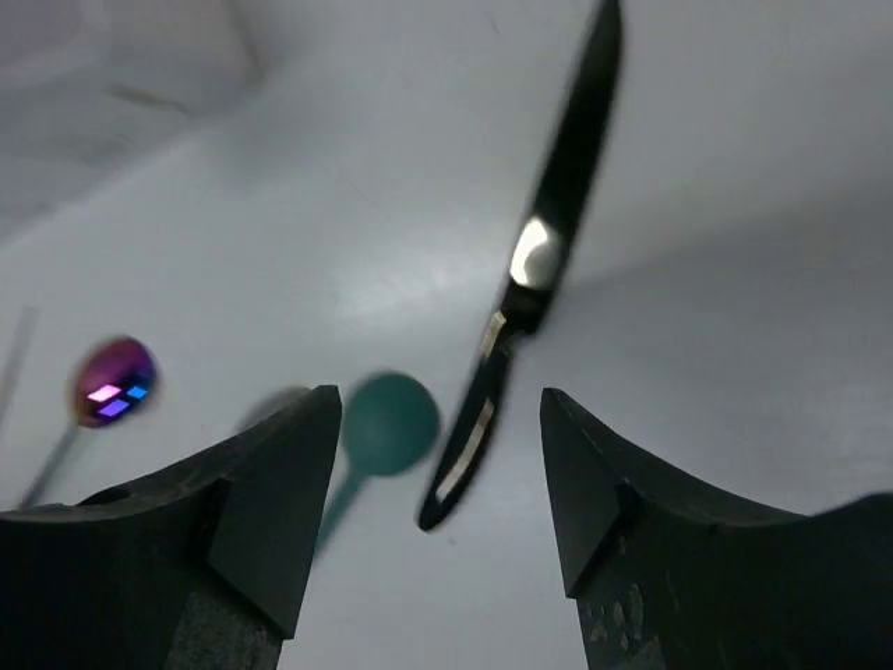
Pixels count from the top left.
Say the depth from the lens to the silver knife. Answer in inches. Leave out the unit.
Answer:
7.6
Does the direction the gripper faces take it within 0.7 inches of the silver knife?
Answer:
no
